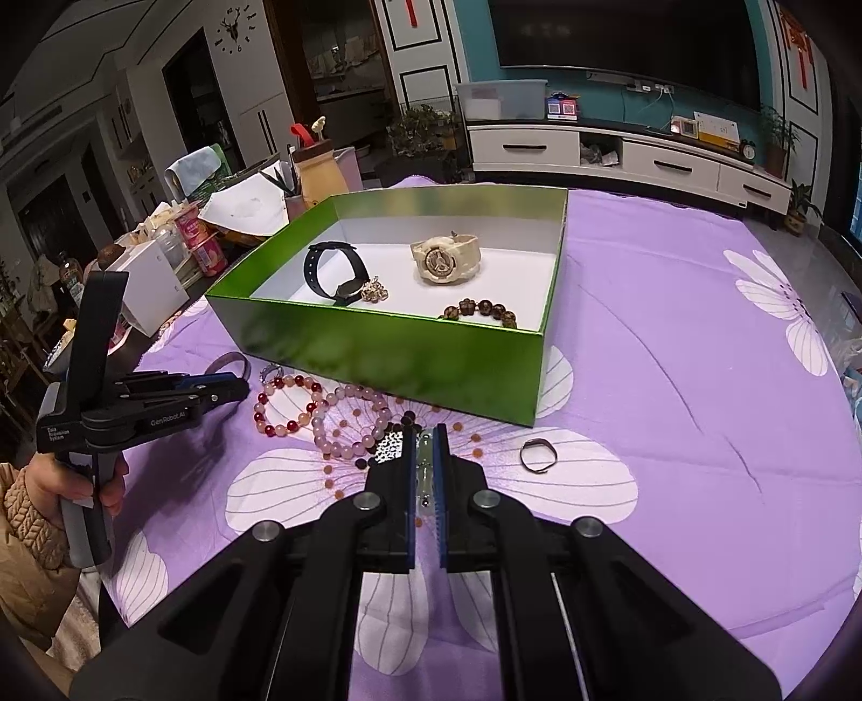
Input: Using the black watch near (348, 293) as the anchor, which vertical direction in the image is the purple cloth near (695, 417)? Answer up or down.
Output: Down.
Input: Which is it in the photo: is the green box near (471, 366) to the left or to the right of the purple cloth near (695, 417)?
Output: Left.
Input: If the black watch near (348, 293) were pushed to the green box near (471, 366), would it move closer to the viewer or farther from the viewer?
Output: Closer.
Input: Horizontal direction for moving the black watch near (348, 293) to the purple cloth near (695, 417)? (left/right)
Output: Right.
Input: Is the cream watch near (444, 259) supposed to come closer to the camera or go farther from the camera to get to the green box near (471, 366)?
Output: Closer.
Input: which direction does the purple cloth near (695, 417) need to be dragged to reach the cream watch near (444, 259), right or left?
Output: Left.
Input: Is the black watch near (348, 293) at a larger or smaller distance from the camera than the purple cloth near (695, 417)? Say farther or closer.
Output: Farther.
Input: Going by the picture alone, is the cream watch near (444, 259) up or down from the purple cloth near (695, 417)? One word.
Output: Up.
